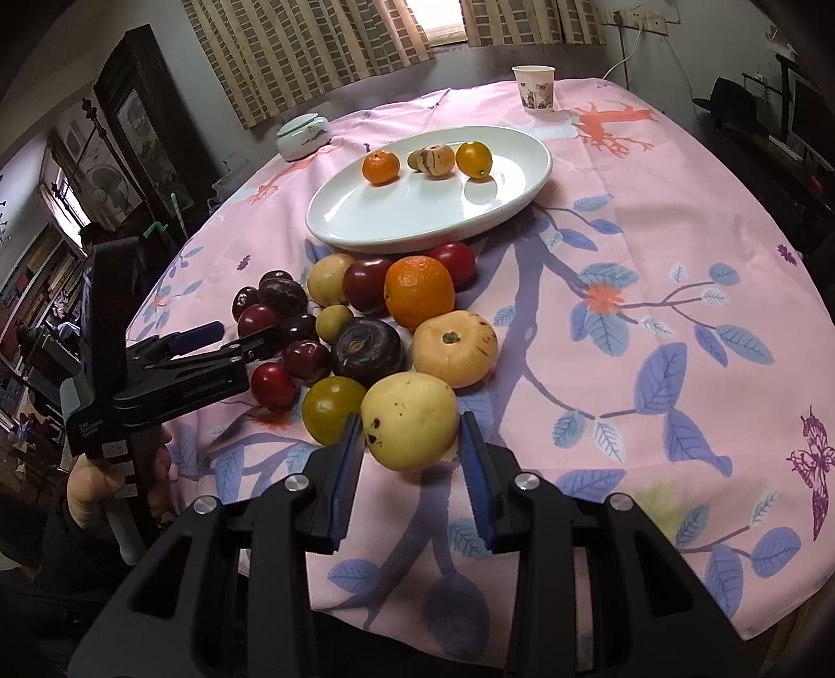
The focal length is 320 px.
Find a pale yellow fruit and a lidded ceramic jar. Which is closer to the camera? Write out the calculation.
Pale yellow fruit: at (410, 420), depth ~ 10.4 cm
Lidded ceramic jar: at (303, 136), depth ~ 57.6 cm
Depths: 10.4 < 57.6
Answer: pale yellow fruit
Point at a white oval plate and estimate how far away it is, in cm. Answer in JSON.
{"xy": [407, 219], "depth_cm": 28.5}
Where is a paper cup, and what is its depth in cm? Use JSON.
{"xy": [534, 89], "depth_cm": 36.9}
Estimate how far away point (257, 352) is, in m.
0.20
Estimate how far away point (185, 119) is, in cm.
107.0
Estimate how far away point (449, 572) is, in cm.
10.1
